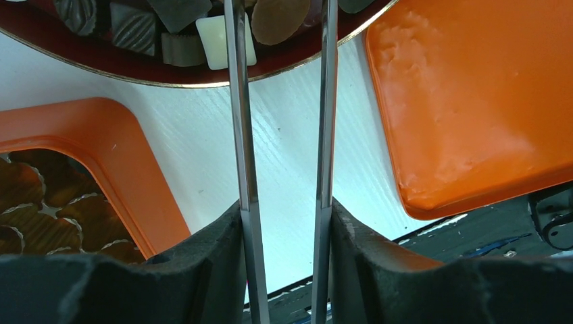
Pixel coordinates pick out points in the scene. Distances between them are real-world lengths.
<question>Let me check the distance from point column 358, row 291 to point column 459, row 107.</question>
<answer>0.18 m</answer>
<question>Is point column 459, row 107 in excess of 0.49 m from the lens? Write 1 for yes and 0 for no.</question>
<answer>0</answer>
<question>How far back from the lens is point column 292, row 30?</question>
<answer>0.15 m</answer>
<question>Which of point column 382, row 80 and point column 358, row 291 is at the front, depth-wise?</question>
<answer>Point column 358, row 291</answer>
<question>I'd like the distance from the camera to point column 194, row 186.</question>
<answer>0.23 m</answer>
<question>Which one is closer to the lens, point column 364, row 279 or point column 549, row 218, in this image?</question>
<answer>Point column 364, row 279</answer>
